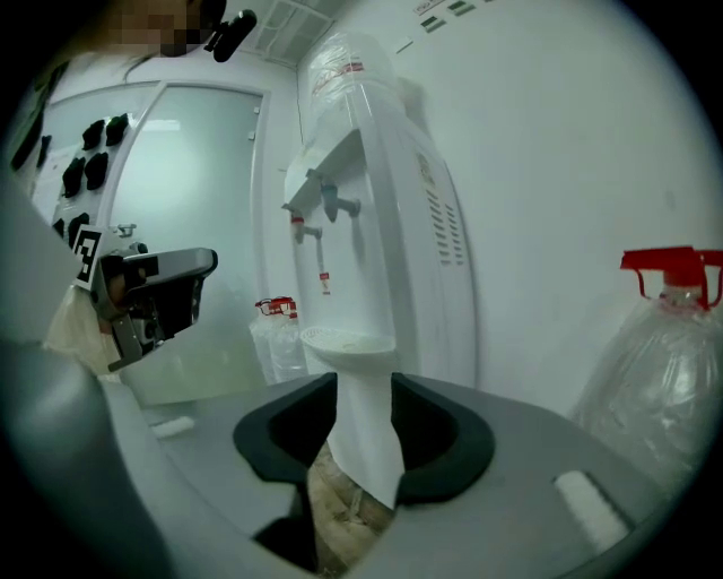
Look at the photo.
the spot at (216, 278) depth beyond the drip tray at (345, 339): 20.3 inches.
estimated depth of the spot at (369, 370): 8.2 inches.
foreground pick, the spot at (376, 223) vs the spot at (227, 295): The spot at (376, 223).
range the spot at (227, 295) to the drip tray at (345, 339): 35.6 inches.
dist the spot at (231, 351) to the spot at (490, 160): 51.5 inches.
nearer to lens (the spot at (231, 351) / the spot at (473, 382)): The spot at (473, 382).
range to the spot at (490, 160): 11.0 inches.
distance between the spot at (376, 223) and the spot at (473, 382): 16.2 inches.
